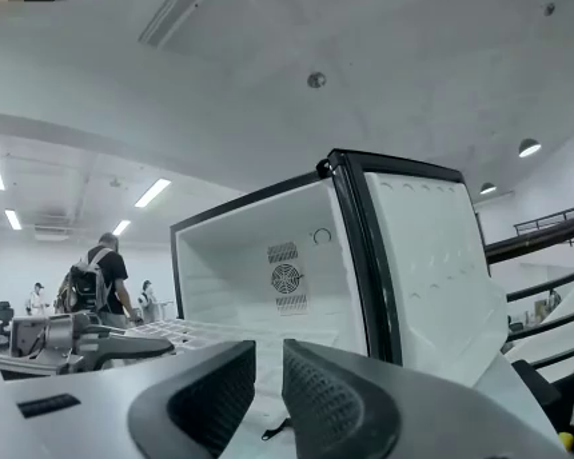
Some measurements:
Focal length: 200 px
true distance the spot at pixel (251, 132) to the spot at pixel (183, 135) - 0.89 metres
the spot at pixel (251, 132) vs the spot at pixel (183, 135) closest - the spot at pixel (183, 135)
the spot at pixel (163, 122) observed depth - 1.43 metres
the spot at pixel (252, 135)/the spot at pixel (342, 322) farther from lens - the spot at pixel (252, 135)
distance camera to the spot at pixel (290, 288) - 0.53 metres
